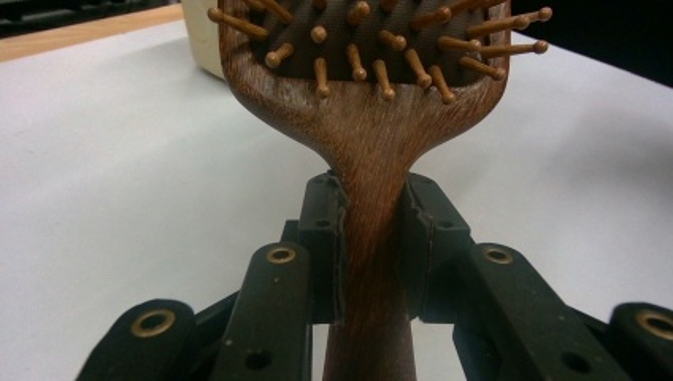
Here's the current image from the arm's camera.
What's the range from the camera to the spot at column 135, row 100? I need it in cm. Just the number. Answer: 27.7
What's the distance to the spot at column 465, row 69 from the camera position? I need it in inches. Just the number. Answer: 3.7
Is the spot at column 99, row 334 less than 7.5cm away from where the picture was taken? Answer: nope
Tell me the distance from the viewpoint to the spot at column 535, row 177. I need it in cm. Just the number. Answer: 26.4
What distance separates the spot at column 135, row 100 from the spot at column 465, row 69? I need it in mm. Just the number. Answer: 272
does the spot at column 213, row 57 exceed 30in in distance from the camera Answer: nope
